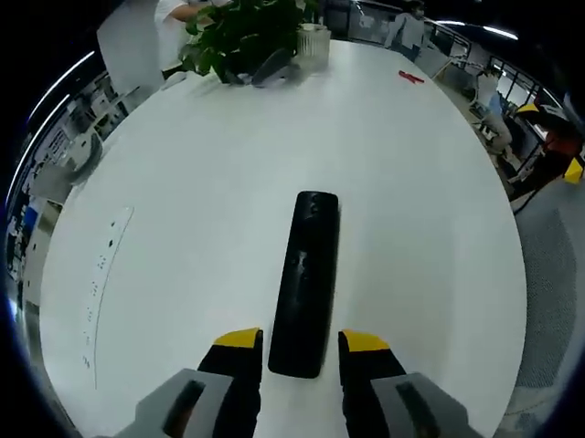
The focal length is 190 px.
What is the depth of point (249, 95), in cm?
29.2
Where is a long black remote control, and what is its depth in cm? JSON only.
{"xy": [307, 283], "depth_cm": 13.8}
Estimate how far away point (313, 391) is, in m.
0.112
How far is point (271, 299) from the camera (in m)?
0.144
